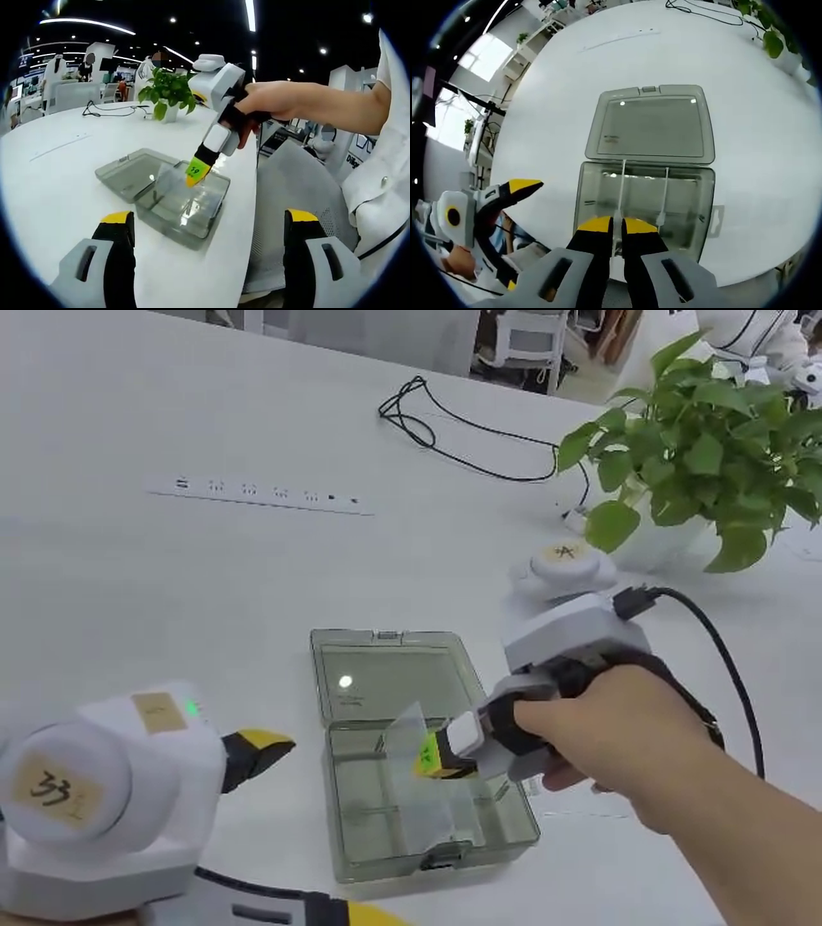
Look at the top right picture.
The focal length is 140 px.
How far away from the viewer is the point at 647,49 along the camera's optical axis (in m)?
0.24

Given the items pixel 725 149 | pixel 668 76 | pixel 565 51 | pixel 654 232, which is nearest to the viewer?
pixel 654 232

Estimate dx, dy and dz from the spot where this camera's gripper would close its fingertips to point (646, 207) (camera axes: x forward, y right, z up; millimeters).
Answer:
(49, 36, -7)

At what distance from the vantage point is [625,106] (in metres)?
0.20

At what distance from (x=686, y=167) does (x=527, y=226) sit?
37.4 cm

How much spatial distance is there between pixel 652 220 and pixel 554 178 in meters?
0.20

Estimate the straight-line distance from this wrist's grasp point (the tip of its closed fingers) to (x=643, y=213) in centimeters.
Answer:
6.1

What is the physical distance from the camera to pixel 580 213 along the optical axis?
0.542ft

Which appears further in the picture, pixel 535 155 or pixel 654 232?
pixel 535 155

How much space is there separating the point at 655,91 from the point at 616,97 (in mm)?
63

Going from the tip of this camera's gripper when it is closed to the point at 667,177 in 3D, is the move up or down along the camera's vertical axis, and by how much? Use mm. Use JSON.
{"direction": "up", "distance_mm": 35}

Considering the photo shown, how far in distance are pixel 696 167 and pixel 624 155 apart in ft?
0.29

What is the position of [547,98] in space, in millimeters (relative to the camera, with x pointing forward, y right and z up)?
(338, -206, 173)

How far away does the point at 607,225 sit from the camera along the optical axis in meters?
0.09

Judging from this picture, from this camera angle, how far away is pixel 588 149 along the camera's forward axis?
186mm

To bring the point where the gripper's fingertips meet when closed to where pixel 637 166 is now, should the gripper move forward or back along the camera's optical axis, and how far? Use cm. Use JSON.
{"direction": "forward", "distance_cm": 2.8}

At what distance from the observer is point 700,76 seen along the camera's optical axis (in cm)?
18.3

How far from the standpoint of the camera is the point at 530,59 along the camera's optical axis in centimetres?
230.1

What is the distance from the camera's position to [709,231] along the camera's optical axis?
10.1 cm

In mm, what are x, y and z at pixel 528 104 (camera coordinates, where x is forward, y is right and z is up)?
(393, -328, 193)

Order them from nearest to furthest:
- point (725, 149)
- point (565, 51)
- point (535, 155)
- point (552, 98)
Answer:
1. point (725, 149)
2. point (535, 155)
3. point (552, 98)
4. point (565, 51)

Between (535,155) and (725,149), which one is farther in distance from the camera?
(535,155)

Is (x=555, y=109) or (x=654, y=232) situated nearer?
(x=654, y=232)

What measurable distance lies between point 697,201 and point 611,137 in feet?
0.49

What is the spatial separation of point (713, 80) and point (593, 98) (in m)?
0.24

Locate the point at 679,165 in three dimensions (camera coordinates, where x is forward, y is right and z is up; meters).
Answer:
(0.131, 0.065, -0.009)

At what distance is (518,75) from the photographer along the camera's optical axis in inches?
112.89
